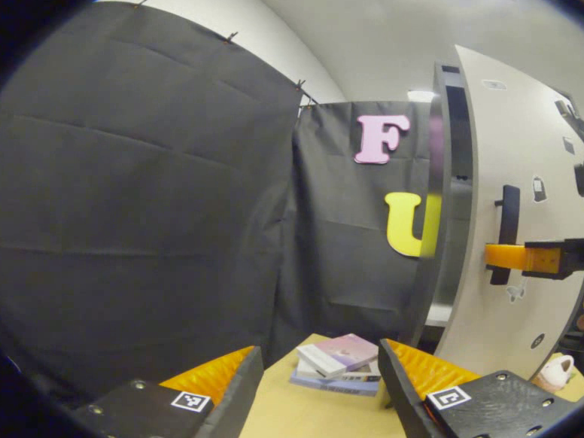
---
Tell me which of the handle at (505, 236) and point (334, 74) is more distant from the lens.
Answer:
Point (334, 74).
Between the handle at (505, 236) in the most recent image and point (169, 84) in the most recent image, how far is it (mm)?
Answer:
1089 mm.
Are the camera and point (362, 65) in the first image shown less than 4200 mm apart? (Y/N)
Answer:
Y.
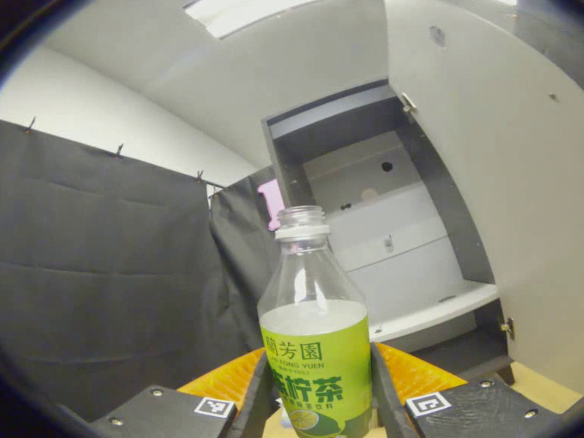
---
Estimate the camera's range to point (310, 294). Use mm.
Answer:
100 mm.
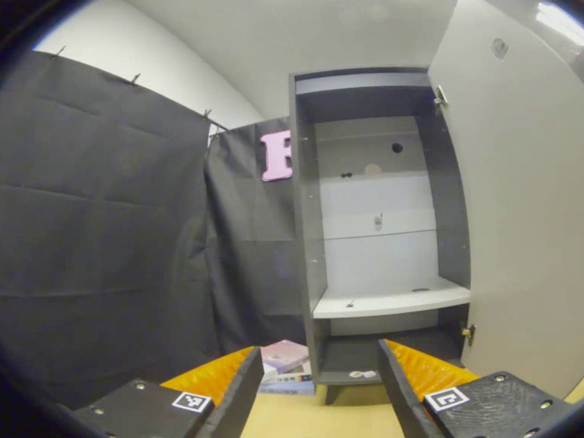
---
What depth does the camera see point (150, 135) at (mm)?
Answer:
988 mm.
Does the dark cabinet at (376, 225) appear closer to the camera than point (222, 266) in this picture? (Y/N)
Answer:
Y.
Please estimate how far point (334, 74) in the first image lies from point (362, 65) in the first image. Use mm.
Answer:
422 mm.
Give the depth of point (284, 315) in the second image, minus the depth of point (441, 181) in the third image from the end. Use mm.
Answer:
-294 mm.
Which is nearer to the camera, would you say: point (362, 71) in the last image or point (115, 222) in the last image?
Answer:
Point (362, 71) in the last image.
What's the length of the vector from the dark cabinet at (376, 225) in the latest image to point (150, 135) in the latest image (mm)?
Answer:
1132 mm.
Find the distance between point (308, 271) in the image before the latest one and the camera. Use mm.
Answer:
107 mm.
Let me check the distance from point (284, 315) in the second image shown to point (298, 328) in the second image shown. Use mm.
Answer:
10 mm.
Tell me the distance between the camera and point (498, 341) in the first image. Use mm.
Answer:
294 mm.
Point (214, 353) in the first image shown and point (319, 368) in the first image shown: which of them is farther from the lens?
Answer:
Point (214, 353) in the first image shown.
